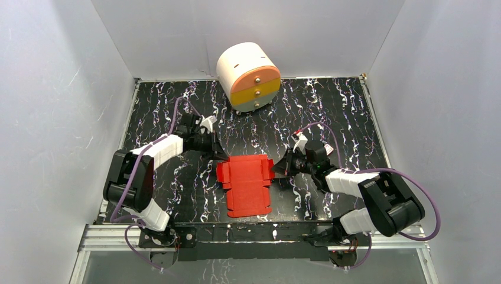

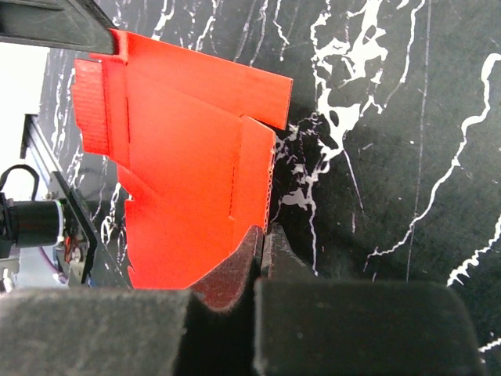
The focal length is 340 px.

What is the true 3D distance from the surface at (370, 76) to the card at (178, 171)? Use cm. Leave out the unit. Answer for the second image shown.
12.6
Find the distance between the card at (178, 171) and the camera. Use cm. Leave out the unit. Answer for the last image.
21.8
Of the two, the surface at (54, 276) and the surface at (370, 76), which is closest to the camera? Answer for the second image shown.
surface at (370, 76)
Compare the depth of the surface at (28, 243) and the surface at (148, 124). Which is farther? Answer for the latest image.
surface at (28, 243)
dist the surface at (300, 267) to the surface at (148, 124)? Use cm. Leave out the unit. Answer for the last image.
17.7
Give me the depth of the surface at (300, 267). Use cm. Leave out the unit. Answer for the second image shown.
9.2
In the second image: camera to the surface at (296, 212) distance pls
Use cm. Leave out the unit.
19.3
